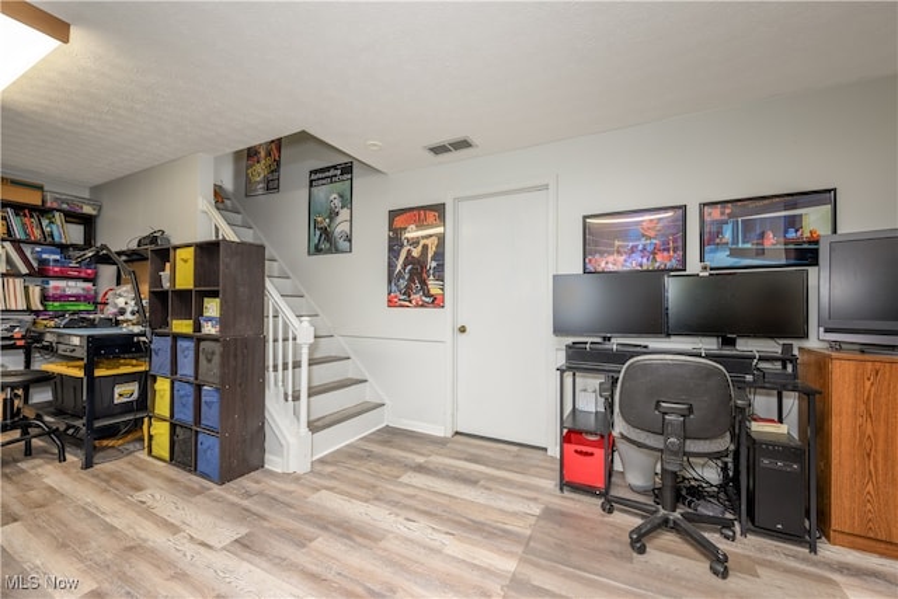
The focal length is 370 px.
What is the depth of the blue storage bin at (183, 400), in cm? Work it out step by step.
Edges: (184, 381), (184, 423)
Physical size ~ 29.6 cm
Size in the image = 423 - 381 = 42 px
Distance = focal length * physical size / size in the image = 370 * 29.6 / 42 = 260.8 cm
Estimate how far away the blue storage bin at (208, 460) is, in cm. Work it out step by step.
Edges: (207, 433), (207, 479)
Physical size ~ 30.5 cm
Size in the image = 479 - 433 = 46 px
Distance = focal length * physical size / size in the image = 370 * 30.5 / 46 = 245.3 cm
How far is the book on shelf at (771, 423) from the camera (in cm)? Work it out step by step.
Edges: (749, 422), (787, 426)
Physical size ~ 21.5 cm
Size in the image = sqrt((787 - 749)**2 + (426 - 422)**2) = 38 px
Distance = focal length * physical size / size in the image = 370 * 21.5 / 38 = 209.3 cm
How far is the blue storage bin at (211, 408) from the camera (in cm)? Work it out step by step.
Edges: (209, 386), (209, 429)
Physical size ~ 28.9 cm
Size in the image = 429 - 386 = 43 px
Distance = focal length * physical size / size in the image = 370 * 28.9 / 43 = 248.7 cm
